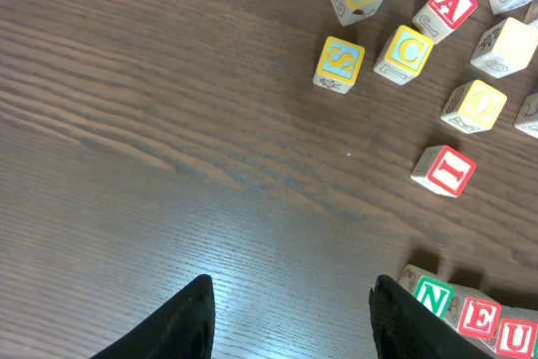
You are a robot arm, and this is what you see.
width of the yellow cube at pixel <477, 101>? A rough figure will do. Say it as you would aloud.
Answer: Thirty-nine millimetres
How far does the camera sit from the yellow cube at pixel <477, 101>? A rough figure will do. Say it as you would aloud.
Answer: Two hundred forty-five millimetres
